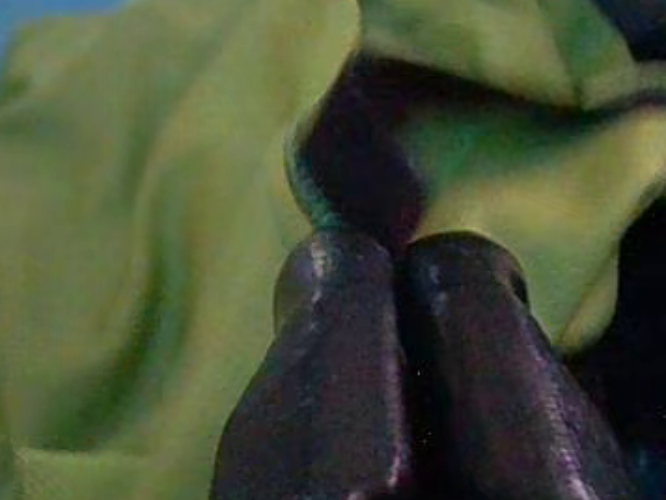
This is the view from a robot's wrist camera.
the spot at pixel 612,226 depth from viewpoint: 13.2 cm.
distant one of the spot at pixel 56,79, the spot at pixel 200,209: The spot at pixel 56,79.
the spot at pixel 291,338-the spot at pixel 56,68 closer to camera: The spot at pixel 291,338.
